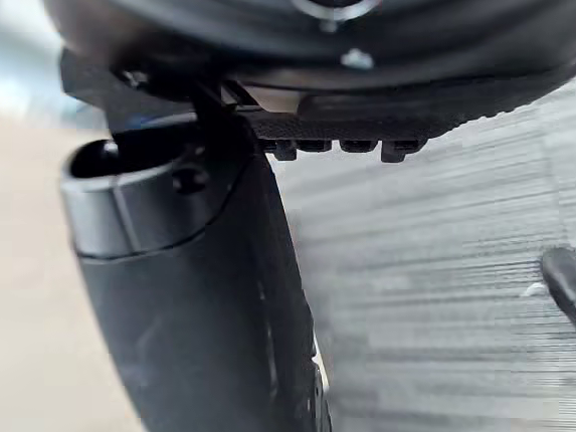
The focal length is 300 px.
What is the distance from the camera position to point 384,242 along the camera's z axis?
0.681 m

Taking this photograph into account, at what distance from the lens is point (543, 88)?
0.056 m

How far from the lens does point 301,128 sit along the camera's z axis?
3.00 inches

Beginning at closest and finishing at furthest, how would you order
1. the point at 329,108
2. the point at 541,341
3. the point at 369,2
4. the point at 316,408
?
the point at 369,2 < the point at 329,108 < the point at 316,408 < the point at 541,341

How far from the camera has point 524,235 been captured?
20.89 inches

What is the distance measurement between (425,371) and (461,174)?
1.351 ft

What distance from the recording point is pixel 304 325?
0.254 feet

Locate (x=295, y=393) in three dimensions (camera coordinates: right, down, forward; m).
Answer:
(0.002, 0.041, 0.071)

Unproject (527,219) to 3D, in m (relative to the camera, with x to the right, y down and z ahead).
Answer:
(0.441, 0.007, 0.531)

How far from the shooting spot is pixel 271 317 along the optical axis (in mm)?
64

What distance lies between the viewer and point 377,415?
0.654 metres

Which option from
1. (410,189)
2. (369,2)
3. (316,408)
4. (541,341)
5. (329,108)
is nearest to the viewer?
(369,2)

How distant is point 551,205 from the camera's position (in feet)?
1.677

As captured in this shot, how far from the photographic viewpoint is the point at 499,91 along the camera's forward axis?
0.055 meters

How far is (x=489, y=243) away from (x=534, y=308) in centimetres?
13.3

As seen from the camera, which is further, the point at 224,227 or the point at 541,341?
the point at 541,341

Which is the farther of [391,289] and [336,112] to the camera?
[391,289]

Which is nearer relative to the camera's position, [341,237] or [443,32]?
[443,32]

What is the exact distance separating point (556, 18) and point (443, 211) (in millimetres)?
641

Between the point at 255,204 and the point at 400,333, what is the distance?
0.683 metres

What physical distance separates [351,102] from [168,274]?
46mm

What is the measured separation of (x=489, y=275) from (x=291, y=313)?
62.8 centimetres

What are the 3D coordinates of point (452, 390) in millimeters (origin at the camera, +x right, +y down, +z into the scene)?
(324, 343, 577)
